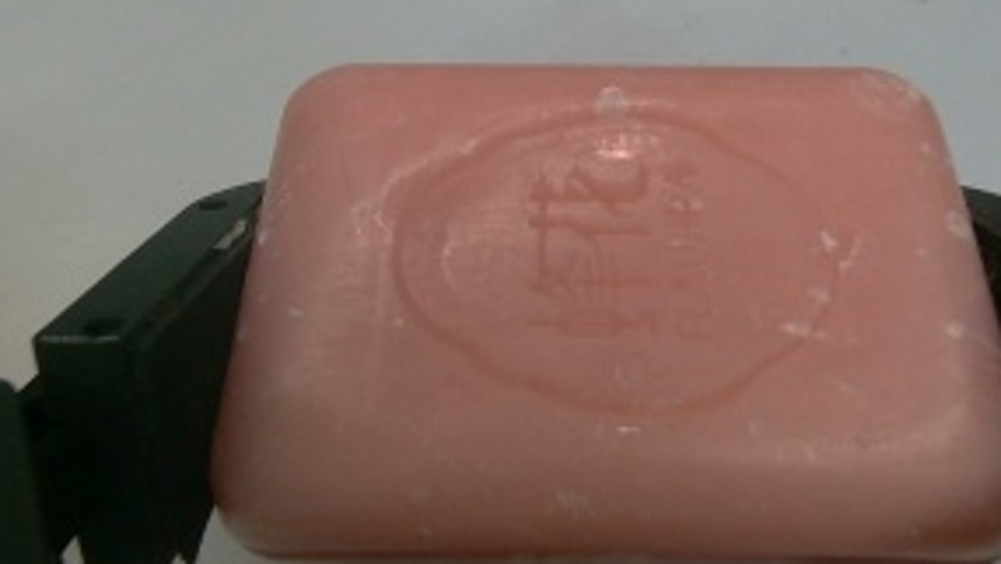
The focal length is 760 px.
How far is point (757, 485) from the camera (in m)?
0.065
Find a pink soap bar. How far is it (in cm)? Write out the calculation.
Position in the image: (621, 345)
Edge pixels: (241, 309), (990, 318)
Span in pixels = sqrt((990 - 241)^2 + (318 - 309)^2) = 749 px
True span: about 7.3 cm
Distance = focal length * true span / span in pixels = 760 * 7.3 / 749 = 7.4 cm
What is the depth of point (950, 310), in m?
0.072
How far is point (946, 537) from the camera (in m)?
0.065
